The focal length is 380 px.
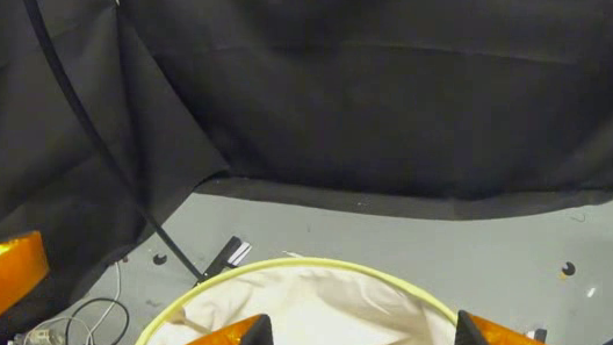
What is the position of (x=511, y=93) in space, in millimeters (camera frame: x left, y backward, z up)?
(-440, -704, 197)

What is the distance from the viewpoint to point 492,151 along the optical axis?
32.37 inches

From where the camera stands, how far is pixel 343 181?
102.1 cm

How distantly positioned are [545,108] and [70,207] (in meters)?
1.16

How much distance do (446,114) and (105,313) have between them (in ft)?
3.28

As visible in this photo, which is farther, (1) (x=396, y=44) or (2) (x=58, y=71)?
(1) (x=396, y=44)

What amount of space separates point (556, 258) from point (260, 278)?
0.76m

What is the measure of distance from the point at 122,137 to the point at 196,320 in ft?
2.16

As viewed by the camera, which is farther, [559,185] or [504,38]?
[559,185]

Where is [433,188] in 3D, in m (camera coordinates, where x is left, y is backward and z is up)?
(-0.340, -0.959, -0.051)

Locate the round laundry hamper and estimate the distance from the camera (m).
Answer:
[316,265], 0.417 m

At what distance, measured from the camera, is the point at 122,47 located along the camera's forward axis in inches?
31.80

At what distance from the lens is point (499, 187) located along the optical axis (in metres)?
0.90

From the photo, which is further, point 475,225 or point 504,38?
point 475,225

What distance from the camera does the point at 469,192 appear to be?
3.079ft

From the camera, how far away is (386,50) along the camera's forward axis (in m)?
0.72

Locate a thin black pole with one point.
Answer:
[63,78]

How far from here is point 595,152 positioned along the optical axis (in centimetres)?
75.1

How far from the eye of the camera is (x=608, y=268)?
27.25 inches
